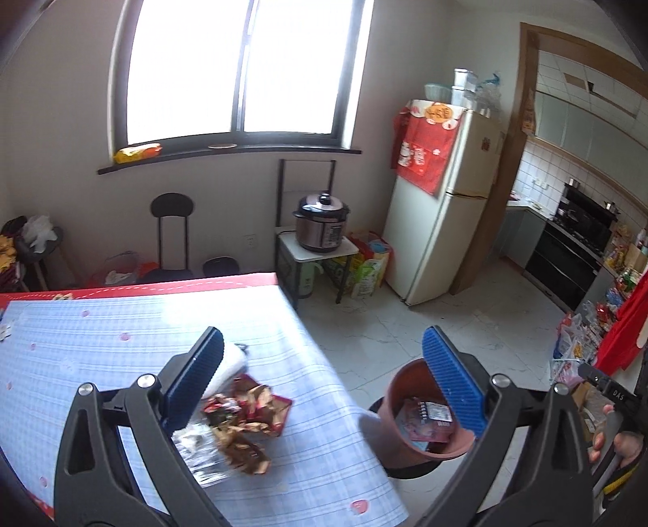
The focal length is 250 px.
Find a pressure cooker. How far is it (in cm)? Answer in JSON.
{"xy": [320, 215], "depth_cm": 122.6}
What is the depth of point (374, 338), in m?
1.462
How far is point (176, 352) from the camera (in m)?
0.423
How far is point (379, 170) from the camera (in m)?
1.682
